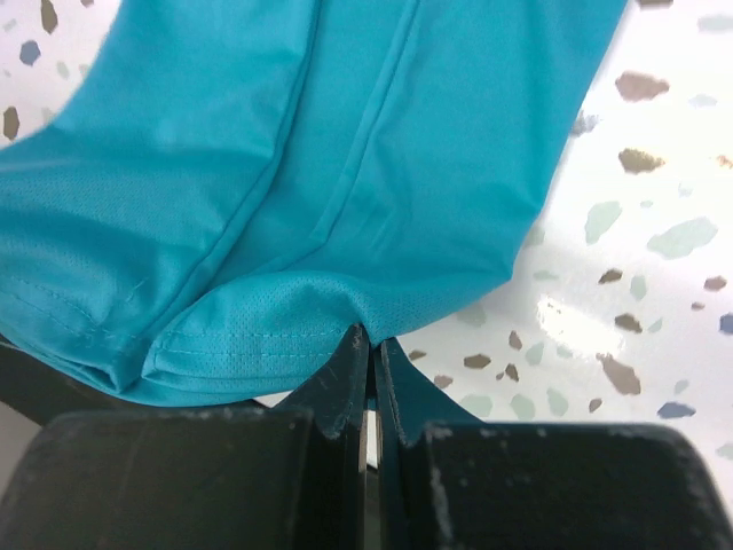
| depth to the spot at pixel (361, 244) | 8.9 inches |
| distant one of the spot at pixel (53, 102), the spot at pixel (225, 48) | the spot at pixel (53, 102) |
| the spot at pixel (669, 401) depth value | 8.6 inches |
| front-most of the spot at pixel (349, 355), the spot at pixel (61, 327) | the spot at pixel (349, 355) |
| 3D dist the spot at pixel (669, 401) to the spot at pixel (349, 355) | 7.5 inches |
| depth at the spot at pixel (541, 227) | 8.4 inches |
